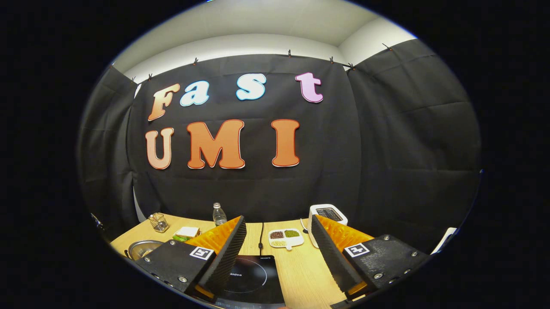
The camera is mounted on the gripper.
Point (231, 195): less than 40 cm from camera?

no

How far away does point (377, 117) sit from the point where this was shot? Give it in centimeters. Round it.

69 cm

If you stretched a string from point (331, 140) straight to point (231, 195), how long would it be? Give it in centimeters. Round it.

72 cm

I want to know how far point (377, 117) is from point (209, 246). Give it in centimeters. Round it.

104 cm

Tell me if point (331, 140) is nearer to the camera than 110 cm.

yes

